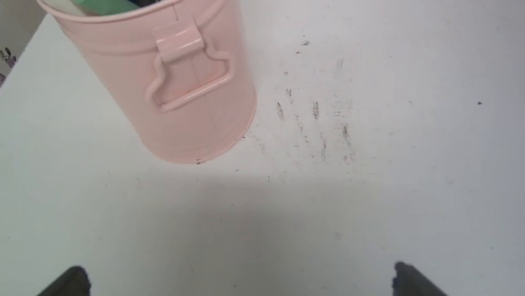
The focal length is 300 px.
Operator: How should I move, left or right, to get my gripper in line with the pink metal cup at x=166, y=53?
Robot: Left.
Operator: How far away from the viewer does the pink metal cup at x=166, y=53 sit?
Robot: 0.127 m.
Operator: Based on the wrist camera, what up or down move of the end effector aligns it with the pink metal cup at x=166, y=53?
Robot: Up 0.050 m.
